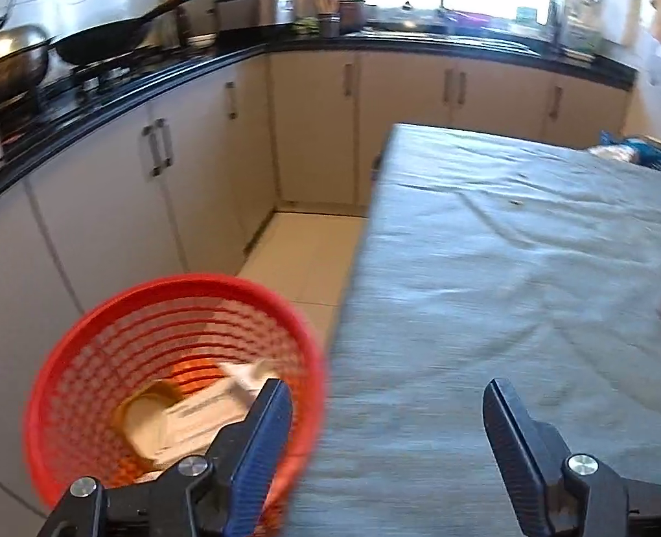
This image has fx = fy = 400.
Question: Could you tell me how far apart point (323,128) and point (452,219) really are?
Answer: Approx. 1.297 m.

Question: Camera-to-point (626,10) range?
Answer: Approx. 0.982 m.

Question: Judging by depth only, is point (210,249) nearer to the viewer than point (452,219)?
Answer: No.

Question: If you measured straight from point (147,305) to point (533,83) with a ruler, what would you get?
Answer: Approx. 1.464 m.

